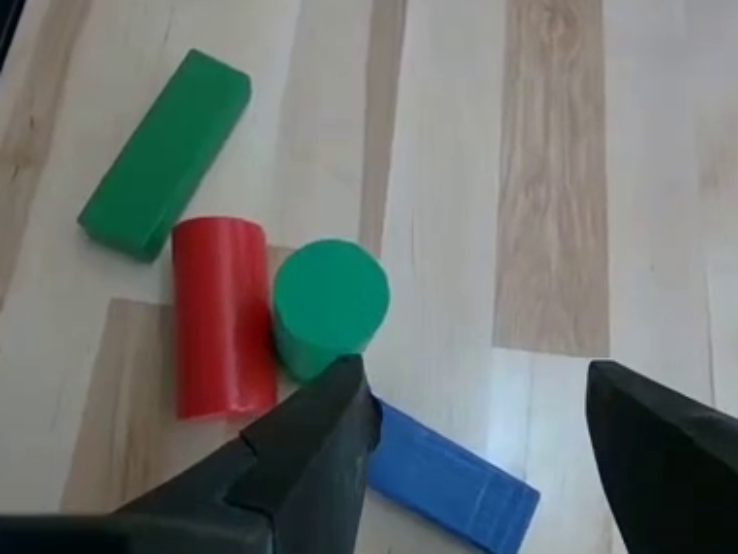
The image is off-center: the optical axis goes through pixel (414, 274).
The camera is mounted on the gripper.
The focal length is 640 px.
In inches, how far is the green bar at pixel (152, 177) from the fingertips along x, y and z, given camera axes x right, y down, z forward? Positive values mean it lies in that axis's positive direction from the fingertips.
(-3.9, -2.0, 3.9)
